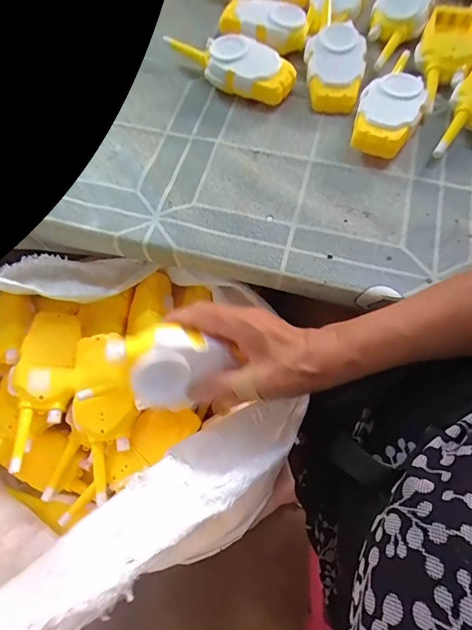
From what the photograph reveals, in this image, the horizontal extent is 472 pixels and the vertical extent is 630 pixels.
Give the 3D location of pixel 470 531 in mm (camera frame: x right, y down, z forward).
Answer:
(97, 90, 155)

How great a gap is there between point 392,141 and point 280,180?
112mm

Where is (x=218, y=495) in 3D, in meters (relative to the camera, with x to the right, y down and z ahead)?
(-0.013, 0.131, 0.273)

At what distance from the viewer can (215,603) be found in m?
0.814

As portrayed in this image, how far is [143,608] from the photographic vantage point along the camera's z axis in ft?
2.599

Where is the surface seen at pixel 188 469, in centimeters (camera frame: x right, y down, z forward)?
(-3.6, 11.6, 28.0)

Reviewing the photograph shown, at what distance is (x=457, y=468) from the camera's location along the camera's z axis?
18.4 centimetres

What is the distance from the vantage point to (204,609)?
31.79 inches

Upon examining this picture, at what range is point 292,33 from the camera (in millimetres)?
426

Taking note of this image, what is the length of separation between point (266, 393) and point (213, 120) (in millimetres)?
307

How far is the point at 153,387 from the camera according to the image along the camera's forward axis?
27.9cm

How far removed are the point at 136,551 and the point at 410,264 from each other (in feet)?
1.037

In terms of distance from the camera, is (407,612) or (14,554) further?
(14,554)

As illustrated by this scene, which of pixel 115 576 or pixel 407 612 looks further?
pixel 115 576

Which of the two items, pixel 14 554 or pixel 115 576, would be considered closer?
pixel 115 576

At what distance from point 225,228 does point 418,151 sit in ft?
0.735

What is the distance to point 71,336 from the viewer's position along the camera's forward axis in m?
0.415

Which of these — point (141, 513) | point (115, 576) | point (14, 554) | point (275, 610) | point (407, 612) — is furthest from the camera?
point (275, 610)

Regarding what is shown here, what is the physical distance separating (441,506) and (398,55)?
1.606 feet

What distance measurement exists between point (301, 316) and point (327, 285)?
0.365 ft

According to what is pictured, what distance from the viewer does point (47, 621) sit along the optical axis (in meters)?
0.190

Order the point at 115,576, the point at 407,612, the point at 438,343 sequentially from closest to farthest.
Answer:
the point at 407,612 < the point at 115,576 < the point at 438,343

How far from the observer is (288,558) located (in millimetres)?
856
